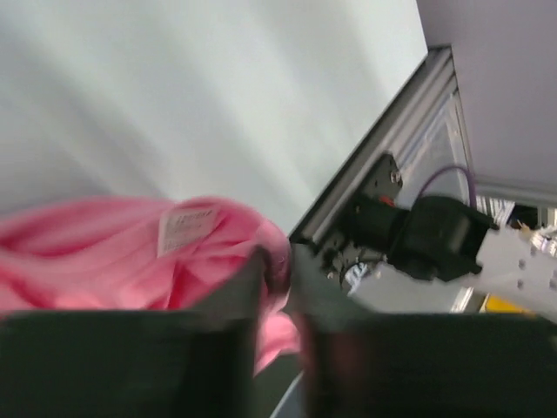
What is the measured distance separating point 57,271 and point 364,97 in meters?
0.364

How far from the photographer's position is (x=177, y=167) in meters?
0.272

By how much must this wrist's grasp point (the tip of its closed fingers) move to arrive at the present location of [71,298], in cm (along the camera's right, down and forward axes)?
(-12.7, 3.8, 5.8)

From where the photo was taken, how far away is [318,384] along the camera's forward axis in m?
0.061

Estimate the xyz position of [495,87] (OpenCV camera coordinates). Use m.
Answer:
(0.340, -0.190, 0.538)

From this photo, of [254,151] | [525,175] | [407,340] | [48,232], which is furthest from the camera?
[525,175]

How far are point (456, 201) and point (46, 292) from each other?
0.352m

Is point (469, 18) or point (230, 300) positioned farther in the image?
point (469, 18)

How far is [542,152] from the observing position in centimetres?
57.0

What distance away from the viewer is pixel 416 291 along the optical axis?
0.614m

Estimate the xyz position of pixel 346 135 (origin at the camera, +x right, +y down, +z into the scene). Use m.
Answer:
(0.078, -0.087, 0.410)

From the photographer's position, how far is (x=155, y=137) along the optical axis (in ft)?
0.836

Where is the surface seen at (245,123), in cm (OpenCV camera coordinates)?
(-3.2, -7.6, 30.8)

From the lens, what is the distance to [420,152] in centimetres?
53.0

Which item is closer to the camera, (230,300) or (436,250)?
(230,300)

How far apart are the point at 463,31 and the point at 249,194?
1.411 feet

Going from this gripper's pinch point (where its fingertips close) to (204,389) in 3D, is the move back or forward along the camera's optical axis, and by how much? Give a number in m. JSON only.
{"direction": "back", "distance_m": 0.101}

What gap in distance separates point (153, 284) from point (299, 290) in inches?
6.58

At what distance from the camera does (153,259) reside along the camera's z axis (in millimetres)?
232

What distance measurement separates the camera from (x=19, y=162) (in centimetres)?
20.4

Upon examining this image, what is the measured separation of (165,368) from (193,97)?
0.264m

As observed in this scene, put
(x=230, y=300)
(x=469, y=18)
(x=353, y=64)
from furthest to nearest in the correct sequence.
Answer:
(x=469, y=18) → (x=353, y=64) → (x=230, y=300)

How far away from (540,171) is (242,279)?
68.6 centimetres

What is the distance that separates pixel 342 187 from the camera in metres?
0.417

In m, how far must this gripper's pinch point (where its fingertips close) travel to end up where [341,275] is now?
0.291

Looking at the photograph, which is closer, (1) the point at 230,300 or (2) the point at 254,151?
(1) the point at 230,300

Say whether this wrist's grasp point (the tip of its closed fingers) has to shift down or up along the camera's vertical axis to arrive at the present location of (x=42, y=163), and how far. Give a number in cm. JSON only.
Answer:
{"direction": "up", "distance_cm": 4.5}
